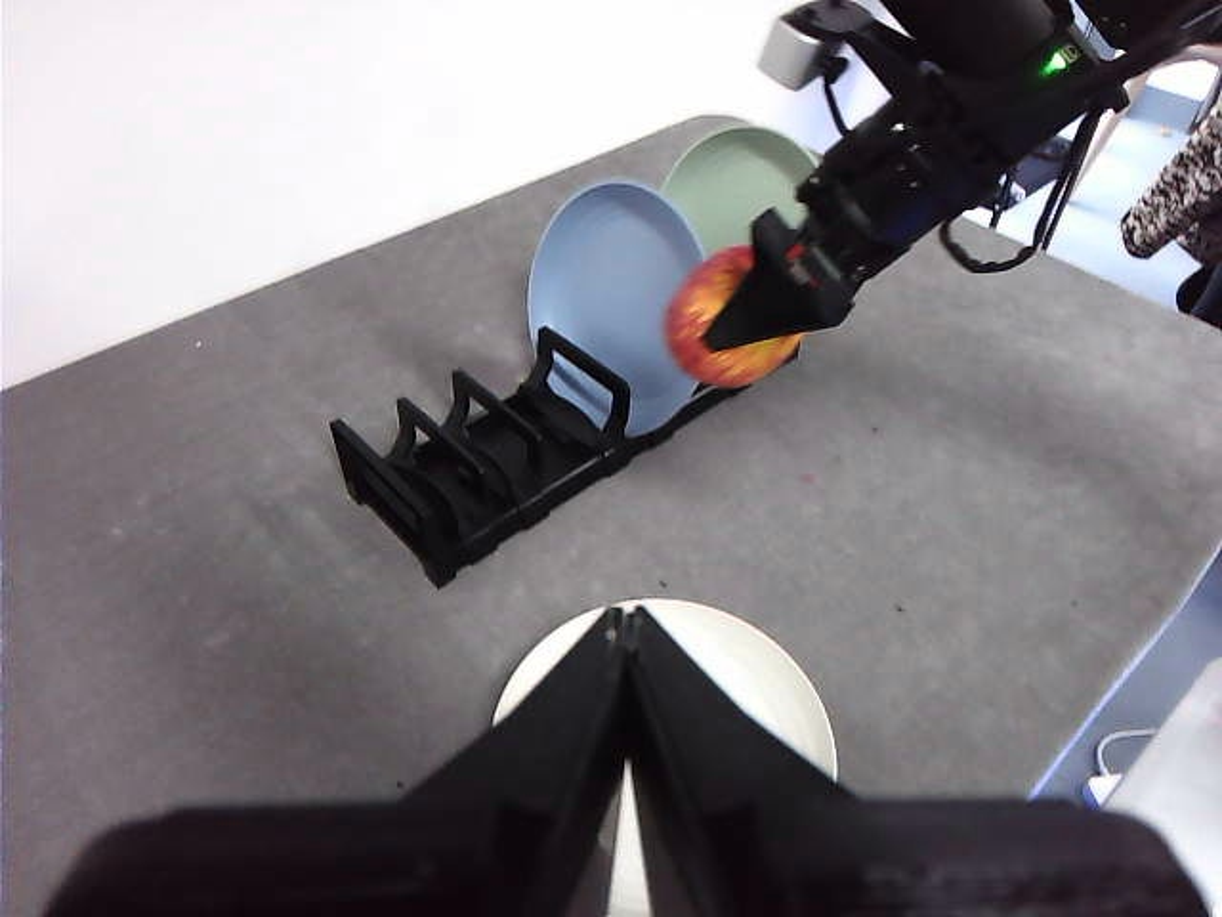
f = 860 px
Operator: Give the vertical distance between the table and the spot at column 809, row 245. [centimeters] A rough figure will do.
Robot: 25 cm
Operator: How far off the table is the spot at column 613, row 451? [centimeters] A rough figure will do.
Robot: 2 cm
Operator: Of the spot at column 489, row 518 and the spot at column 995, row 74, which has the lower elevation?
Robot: The spot at column 489, row 518
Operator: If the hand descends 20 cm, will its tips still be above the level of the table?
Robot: Yep
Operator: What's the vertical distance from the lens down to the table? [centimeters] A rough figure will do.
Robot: 50 cm
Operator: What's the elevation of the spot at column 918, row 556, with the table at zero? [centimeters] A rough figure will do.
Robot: 0 cm
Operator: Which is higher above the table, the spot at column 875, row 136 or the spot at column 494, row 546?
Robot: The spot at column 875, row 136
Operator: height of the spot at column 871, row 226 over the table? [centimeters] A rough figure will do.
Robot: 27 cm
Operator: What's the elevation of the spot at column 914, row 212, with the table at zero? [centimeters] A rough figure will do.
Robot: 28 cm
